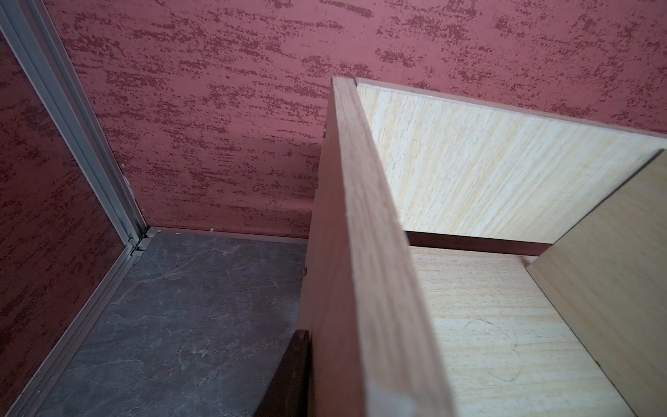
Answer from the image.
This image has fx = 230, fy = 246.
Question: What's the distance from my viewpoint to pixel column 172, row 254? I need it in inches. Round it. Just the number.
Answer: 17

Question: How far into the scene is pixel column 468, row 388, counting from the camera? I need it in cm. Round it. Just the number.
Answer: 13

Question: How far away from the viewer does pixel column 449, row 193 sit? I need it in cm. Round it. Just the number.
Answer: 15

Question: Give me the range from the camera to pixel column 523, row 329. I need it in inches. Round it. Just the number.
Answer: 6

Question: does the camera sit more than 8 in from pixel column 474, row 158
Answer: nope

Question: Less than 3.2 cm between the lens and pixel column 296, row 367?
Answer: nope

